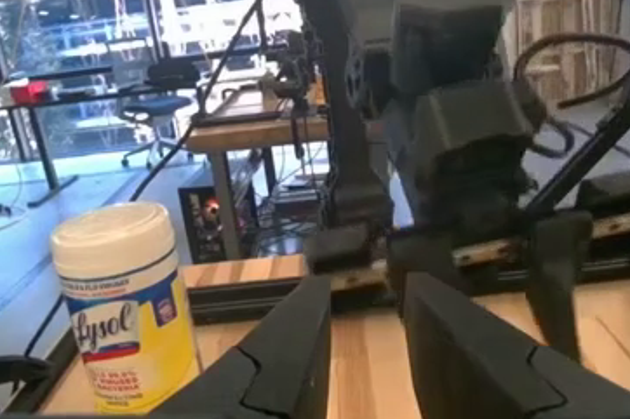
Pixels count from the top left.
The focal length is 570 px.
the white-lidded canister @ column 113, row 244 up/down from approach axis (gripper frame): Down: 15 cm.
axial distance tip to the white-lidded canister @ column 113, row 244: 33 cm.
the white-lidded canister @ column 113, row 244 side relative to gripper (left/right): Left.
